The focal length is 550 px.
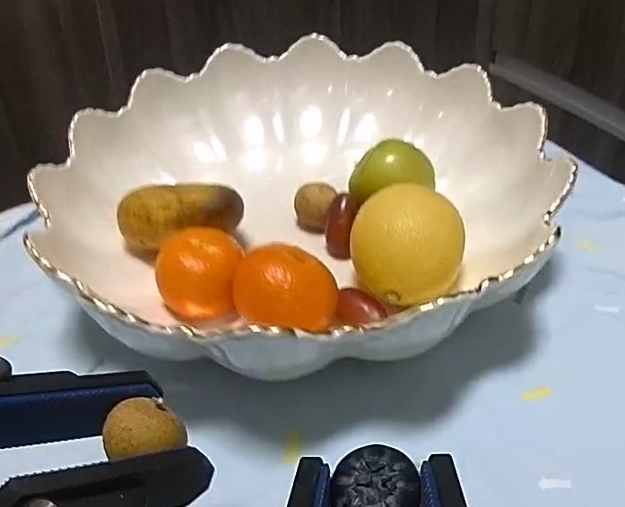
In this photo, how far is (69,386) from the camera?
13.1 centimetres

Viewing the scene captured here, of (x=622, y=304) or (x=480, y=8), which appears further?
(x=480, y=8)

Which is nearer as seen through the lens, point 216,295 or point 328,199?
point 216,295

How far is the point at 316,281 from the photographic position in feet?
0.776

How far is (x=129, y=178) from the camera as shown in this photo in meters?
0.336

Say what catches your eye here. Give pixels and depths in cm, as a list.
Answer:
- lemon (406, 244): 23.9 cm
- dark blueberry (375, 488): 10.9 cm
- bowl (276, 115): 39.0 cm

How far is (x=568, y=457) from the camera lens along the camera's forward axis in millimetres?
203

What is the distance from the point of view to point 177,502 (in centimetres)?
12.5

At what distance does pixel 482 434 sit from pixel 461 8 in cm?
70.4

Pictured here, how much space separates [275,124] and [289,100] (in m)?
0.020

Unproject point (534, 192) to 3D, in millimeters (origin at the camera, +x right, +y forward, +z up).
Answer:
(113, 268, 34)

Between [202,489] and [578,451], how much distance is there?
162 mm

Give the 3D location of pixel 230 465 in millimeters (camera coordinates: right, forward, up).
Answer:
(-35, 214, -86)

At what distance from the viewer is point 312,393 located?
241mm

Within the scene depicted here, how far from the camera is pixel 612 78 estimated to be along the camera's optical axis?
1.880 feet

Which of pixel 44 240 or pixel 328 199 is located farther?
pixel 328 199

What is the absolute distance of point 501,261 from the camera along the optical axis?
0.243 m

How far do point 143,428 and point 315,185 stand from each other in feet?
0.671
